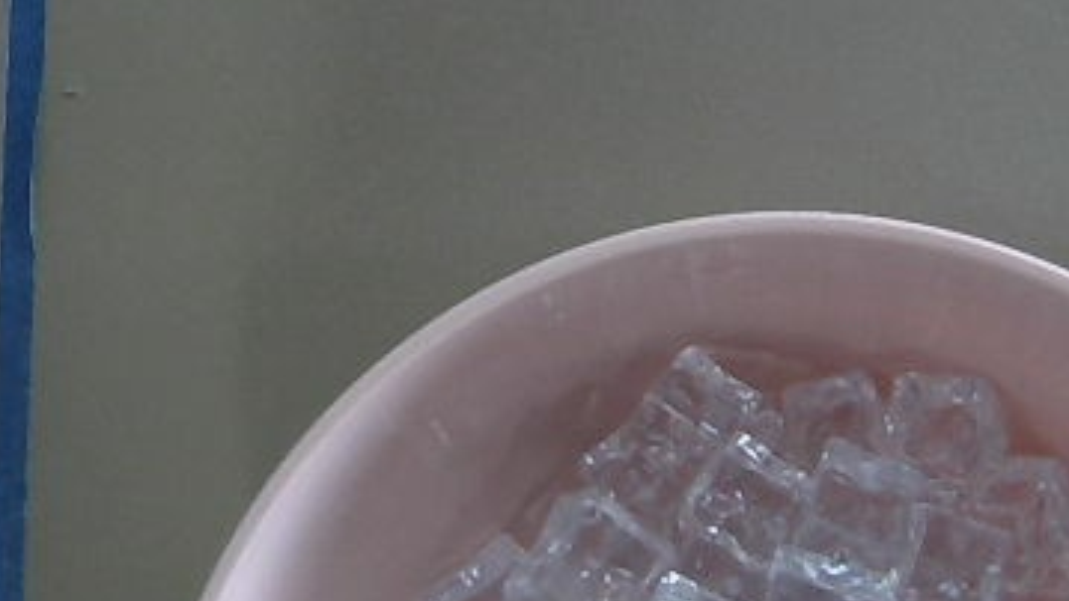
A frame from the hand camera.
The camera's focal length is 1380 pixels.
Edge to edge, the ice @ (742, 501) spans 20 mm.
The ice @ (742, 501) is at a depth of 268 mm.
